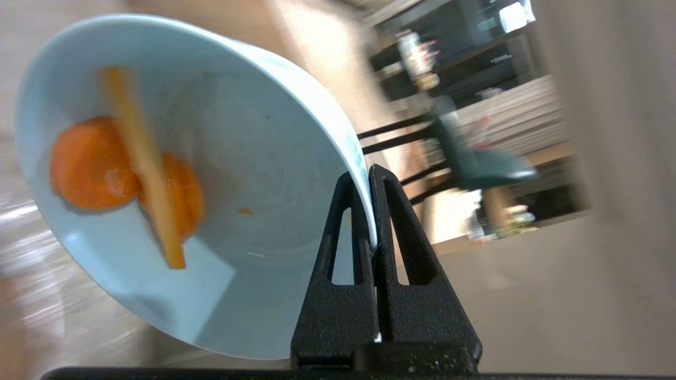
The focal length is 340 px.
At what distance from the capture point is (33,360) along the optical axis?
0.27m

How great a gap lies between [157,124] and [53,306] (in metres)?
0.25

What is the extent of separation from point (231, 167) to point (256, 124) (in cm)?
3.1

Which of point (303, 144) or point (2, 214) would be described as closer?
point (303, 144)

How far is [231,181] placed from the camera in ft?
0.60

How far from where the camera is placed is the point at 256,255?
0.638 ft

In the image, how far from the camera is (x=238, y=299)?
184mm

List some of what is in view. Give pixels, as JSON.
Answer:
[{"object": "scraps", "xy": [124, 169]}]

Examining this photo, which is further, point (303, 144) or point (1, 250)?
point (1, 250)

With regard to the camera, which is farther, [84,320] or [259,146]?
[84,320]

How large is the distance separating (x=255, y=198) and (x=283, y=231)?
0.97 inches

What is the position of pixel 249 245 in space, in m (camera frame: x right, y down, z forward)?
(-0.052, 0.030, 0.195)

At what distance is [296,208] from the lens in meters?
0.18

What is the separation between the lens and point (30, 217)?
27.3 centimetres

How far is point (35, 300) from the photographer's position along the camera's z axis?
0.28 m

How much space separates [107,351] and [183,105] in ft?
0.95

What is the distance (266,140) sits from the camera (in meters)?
0.17

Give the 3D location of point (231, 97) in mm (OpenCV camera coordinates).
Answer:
(-49, -43, 152)
